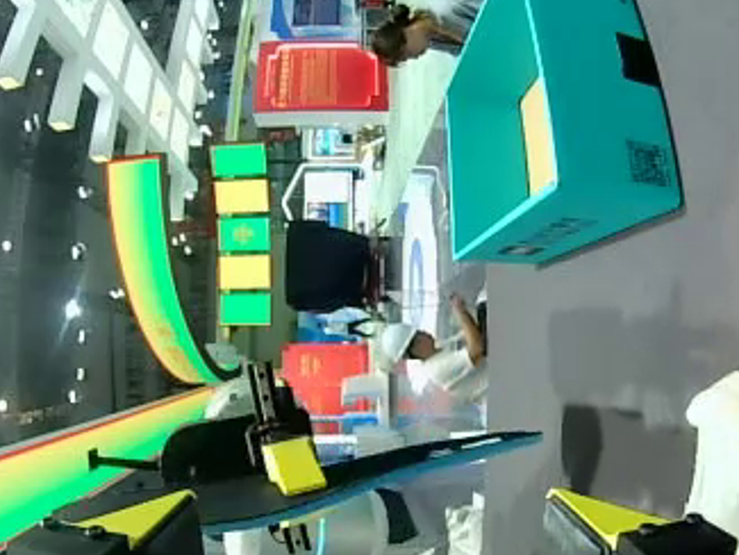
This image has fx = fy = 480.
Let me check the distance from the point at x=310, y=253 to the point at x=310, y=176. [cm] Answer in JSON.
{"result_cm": 181}

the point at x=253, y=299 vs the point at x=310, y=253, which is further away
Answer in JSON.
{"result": "point at x=253, y=299"}

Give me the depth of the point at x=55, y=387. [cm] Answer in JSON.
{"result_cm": 611}

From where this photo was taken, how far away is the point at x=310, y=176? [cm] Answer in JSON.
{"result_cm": 786}

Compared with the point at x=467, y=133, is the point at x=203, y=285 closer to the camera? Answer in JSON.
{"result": false}

